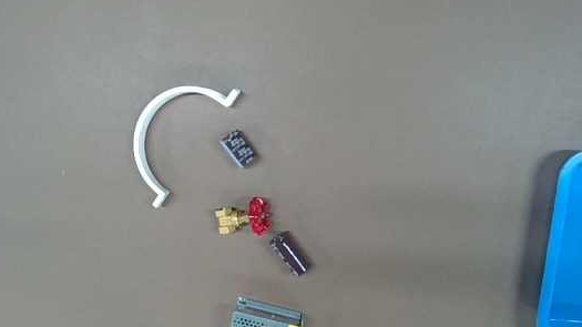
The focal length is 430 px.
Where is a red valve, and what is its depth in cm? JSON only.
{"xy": [259, 214], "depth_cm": 57.6}
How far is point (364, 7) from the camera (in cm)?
55.8
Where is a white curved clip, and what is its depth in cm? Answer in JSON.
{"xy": [139, 135], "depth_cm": 59.5}
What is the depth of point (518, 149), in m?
0.567
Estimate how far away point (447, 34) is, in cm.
55.3
